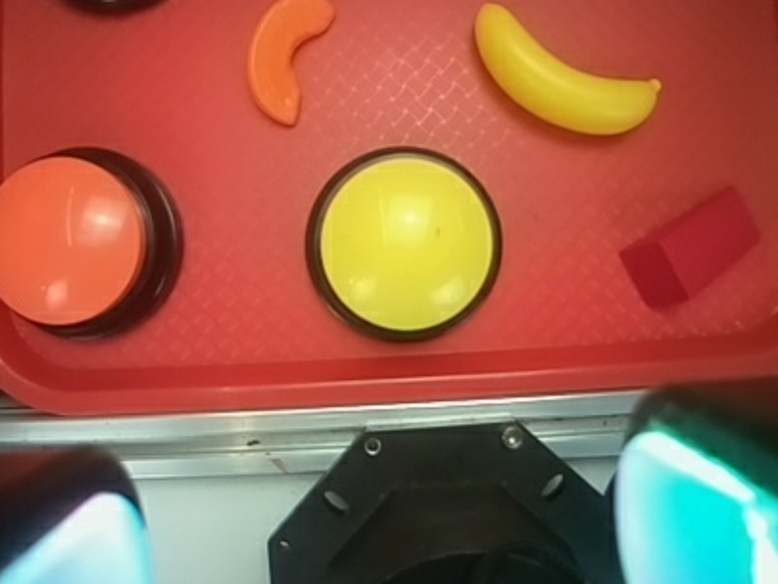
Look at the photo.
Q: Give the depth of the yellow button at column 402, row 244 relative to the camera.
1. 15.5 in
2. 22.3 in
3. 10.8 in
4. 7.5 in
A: 3. 10.8 in
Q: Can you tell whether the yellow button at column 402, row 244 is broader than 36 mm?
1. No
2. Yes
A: 2. Yes
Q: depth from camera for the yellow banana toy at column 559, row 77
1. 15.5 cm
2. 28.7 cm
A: 2. 28.7 cm
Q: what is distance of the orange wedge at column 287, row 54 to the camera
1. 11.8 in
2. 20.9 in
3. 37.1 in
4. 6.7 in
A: 1. 11.8 in
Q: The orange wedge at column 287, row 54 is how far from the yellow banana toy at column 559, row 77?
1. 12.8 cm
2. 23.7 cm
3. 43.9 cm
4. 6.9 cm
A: 1. 12.8 cm
